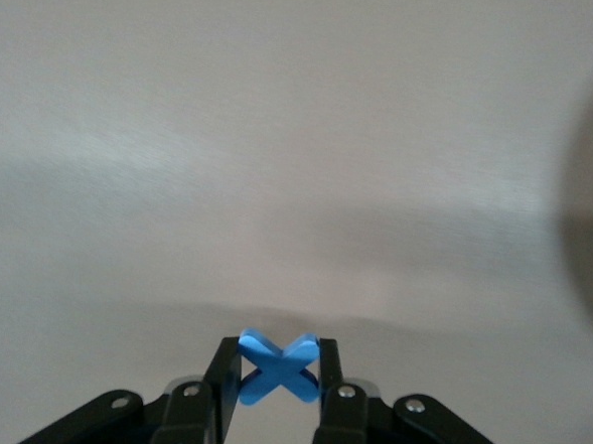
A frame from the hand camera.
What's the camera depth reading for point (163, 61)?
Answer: 190 mm
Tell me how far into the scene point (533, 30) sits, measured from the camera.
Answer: 183 mm
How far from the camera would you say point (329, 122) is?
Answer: 190 mm
